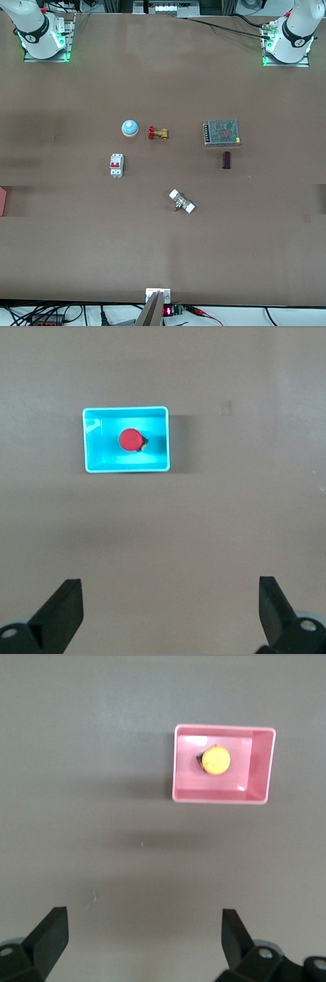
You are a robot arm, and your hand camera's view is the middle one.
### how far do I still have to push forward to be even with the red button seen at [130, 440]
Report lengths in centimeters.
Something like 34.8 cm.

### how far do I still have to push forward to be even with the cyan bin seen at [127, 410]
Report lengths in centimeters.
Something like 38.0 cm.

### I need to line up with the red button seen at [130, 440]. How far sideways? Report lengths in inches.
Approximately 3.6 in to the left.

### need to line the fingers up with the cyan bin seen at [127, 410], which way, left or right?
Left!

